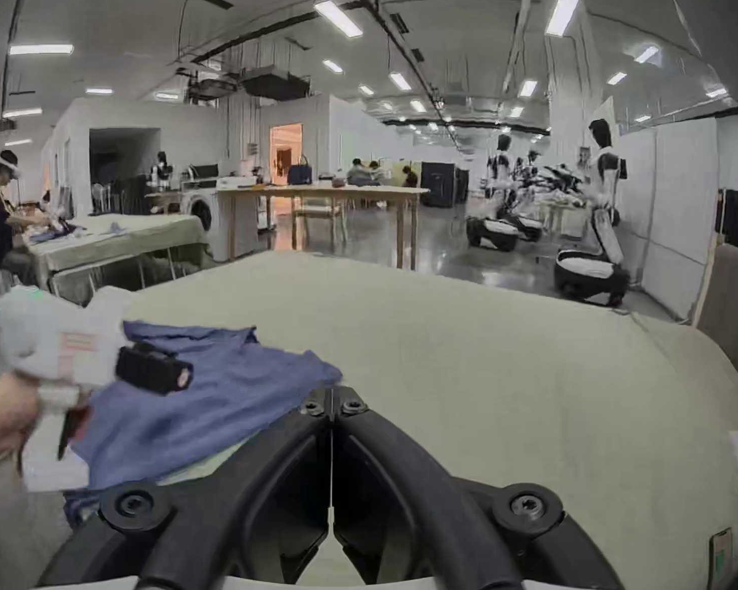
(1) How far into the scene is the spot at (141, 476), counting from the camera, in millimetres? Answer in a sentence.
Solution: The spot at (141, 476) lies at roughly 238 mm from the camera.
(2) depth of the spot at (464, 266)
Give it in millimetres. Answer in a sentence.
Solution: From the lens, the spot at (464, 266) is about 2957 mm away.
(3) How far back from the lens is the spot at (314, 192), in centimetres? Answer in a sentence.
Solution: The depth of the spot at (314, 192) is 192.0 cm.
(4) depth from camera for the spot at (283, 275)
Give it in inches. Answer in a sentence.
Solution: The spot at (283, 275) sits 40.0 in from the camera.
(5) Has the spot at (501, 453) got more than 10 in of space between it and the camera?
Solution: Yes.
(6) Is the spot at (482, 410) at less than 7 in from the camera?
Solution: No.
